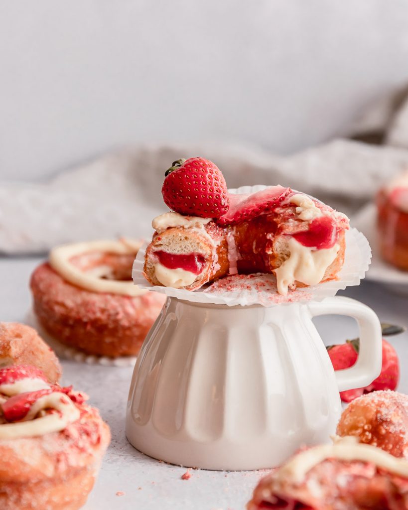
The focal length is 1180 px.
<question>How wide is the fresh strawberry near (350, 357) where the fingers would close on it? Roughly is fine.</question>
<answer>Roughly 34mm.</answer>
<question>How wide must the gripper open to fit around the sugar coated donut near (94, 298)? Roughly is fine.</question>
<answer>Maybe 73mm.</answer>
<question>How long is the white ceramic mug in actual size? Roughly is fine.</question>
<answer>It's about 120mm long.</answer>
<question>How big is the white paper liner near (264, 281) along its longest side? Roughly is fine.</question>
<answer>103mm or so.</answer>
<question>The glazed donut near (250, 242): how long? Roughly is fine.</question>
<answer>Maybe 89mm.</answer>
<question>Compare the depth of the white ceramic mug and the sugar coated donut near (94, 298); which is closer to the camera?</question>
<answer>The white ceramic mug is in front.</answer>
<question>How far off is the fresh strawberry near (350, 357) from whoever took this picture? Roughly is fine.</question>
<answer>It's about 623mm away.</answer>
